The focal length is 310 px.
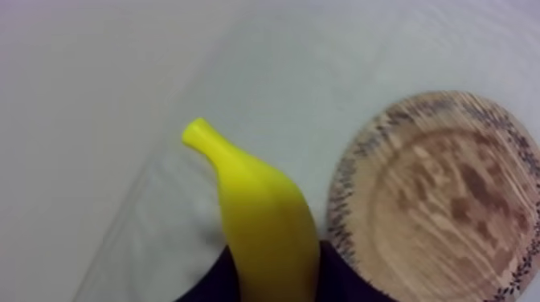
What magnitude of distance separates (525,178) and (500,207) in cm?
5.4

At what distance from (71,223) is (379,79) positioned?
1.661 feet

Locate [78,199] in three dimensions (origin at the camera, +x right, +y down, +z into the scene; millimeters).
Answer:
(-298, 71, 415)

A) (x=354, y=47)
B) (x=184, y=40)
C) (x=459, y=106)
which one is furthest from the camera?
(x=184, y=40)

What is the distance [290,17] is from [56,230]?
1.605ft

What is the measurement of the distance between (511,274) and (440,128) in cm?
22.8

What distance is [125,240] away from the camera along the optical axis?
0.488 meters

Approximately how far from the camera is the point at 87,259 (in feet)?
1.449

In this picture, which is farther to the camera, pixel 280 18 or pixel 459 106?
pixel 280 18

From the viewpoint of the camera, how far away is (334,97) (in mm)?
407

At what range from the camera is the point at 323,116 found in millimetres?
411

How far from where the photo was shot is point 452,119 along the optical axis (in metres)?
0.350

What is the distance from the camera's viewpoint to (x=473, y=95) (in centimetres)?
34.3

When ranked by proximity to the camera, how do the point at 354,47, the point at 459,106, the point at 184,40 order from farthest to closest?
1. the point at 184,40
2. the point at 354,47
3. the point at 459,106

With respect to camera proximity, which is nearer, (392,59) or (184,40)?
(392,59)

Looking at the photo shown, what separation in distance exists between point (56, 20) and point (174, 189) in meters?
0.328

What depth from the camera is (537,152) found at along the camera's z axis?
30.1 cm

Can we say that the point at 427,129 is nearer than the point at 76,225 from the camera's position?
Yes

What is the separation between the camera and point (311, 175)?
1.349ft

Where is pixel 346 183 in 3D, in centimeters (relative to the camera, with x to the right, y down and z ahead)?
(9.9, 3.8, 39.3)

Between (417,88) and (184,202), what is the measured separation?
380 mm

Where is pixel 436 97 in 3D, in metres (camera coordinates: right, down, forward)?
(0.219, -0.074, 0.360)

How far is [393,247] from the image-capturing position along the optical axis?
36.0cm
